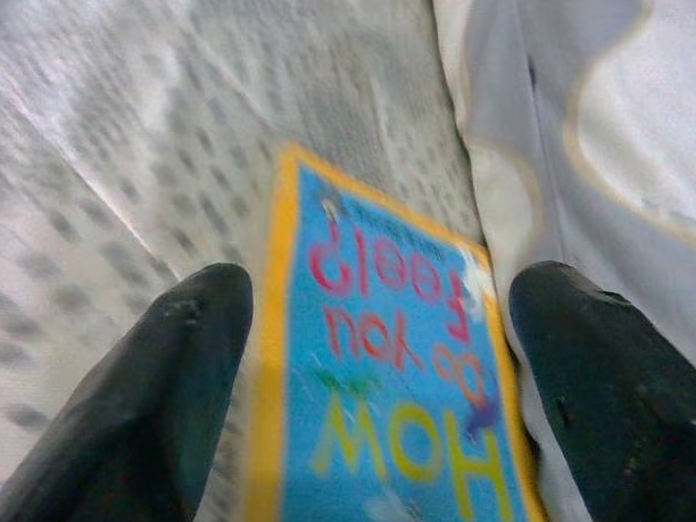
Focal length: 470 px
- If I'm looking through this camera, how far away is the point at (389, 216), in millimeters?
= 242
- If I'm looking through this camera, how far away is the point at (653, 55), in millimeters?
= 246
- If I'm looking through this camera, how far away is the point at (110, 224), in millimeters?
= 156
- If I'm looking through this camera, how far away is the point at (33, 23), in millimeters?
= 175
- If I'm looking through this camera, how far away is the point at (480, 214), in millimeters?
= 313
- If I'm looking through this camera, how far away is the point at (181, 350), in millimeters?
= 66
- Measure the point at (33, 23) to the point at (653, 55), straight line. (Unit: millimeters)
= 293
